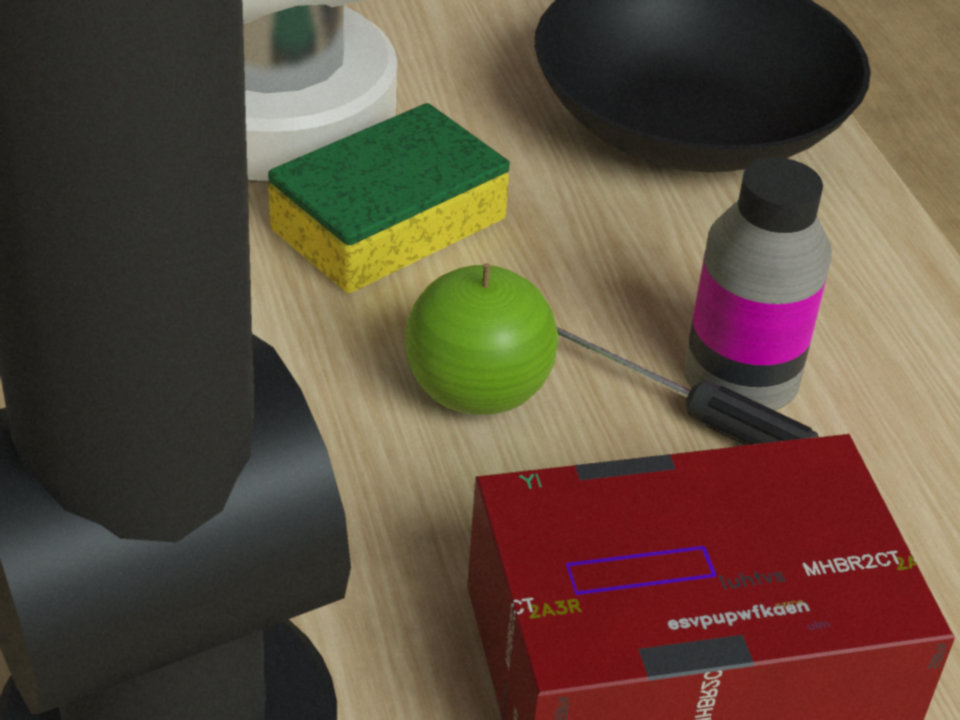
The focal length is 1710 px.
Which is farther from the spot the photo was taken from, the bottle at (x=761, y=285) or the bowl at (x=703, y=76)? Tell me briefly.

Looks like the bowl.

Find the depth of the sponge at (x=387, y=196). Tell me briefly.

Approximately 72.8 cm.

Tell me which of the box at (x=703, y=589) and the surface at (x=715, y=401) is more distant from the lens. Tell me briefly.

The surface at (x=715, y=401) lies farther out.

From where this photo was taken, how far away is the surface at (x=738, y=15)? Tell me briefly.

87.1 cm from the camera.

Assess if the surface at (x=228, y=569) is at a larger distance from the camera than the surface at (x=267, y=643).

nope

